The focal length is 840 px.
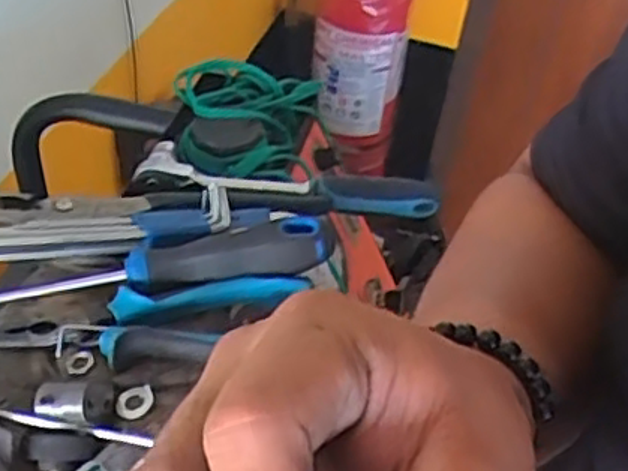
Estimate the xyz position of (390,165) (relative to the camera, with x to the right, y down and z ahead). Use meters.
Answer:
(0.136, -0.124, 1.505)

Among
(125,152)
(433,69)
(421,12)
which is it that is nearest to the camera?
(125,152)

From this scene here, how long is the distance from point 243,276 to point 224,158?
12.6 cm

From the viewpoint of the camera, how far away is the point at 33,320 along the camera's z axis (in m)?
0.42

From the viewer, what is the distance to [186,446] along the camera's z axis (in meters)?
0.18

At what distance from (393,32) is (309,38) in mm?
171

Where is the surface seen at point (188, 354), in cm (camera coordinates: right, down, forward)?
(-6.3, 6.0, 41.6)

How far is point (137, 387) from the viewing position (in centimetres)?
40.5

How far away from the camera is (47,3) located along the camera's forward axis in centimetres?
97.4

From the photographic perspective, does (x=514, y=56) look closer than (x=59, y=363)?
No

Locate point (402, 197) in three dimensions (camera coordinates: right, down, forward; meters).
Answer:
(0.054, -0.024, 0.522)

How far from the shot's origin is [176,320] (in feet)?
1.42

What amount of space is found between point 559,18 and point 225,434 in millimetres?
1402

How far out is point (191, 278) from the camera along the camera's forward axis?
0.44 meters

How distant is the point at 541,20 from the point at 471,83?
15.3 cm

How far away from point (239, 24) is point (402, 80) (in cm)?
29.7

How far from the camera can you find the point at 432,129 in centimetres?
151.1

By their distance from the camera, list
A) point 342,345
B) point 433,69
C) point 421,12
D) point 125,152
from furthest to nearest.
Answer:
point 433,69, point 421,12, point 125,152, point 342,345

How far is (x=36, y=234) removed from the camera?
1.476 ft

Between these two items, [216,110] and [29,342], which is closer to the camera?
[29,342]

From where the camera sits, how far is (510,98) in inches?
58.93

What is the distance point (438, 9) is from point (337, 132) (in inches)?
9.80

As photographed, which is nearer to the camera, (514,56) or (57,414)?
(57,414)
